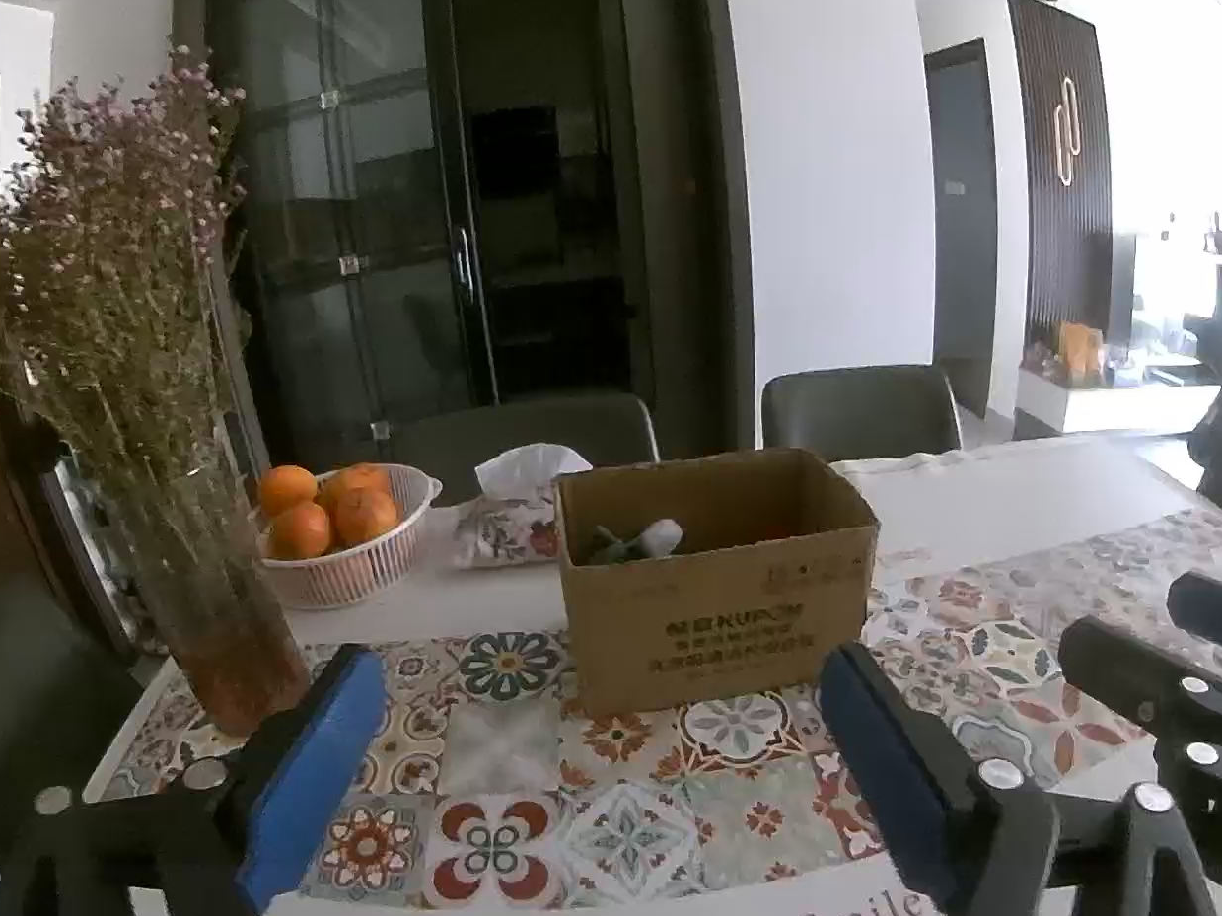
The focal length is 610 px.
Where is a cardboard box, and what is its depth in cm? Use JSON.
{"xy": [764, 583], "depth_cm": 41.4}
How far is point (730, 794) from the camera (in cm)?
38.2
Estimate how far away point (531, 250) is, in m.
1.685
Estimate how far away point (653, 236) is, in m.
1.677
